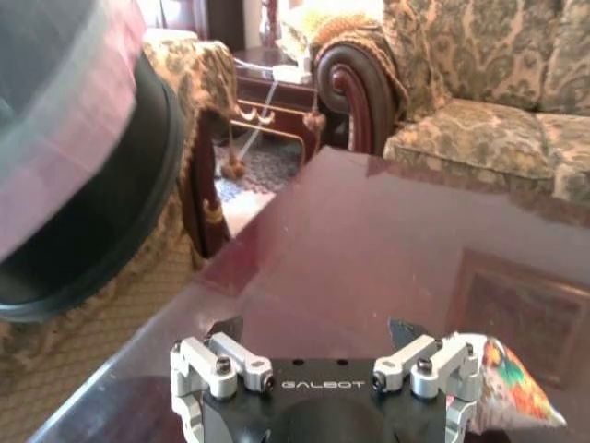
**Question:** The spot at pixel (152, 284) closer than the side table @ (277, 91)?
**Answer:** yes

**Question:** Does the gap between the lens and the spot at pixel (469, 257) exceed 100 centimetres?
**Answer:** no

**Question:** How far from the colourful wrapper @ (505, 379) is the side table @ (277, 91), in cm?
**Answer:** 127.7 centimetres

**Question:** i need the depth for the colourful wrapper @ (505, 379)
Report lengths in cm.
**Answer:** 26.2 centimetres

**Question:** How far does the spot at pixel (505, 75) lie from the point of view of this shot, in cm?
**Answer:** 133.4 centimetres

